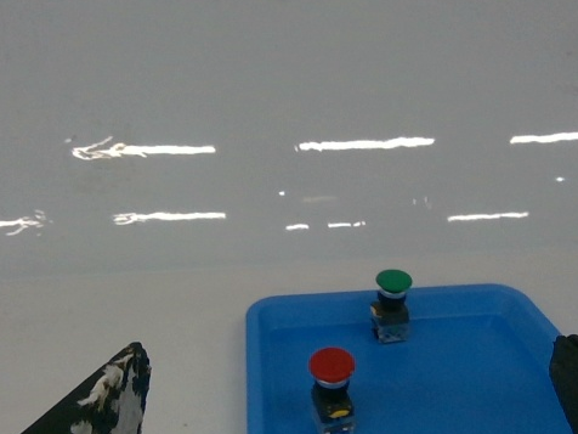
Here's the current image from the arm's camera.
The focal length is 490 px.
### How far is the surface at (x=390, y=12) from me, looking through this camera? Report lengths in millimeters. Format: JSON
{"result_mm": 700}

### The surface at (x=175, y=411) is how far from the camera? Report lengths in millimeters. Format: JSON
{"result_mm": 446}

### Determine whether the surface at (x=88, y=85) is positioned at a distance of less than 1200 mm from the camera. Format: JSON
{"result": true}

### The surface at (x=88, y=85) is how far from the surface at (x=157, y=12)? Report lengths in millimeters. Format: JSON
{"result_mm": 134}

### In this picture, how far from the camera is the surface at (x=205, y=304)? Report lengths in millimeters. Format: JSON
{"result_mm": 607}

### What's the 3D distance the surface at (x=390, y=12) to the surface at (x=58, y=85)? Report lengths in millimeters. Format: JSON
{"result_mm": 464}

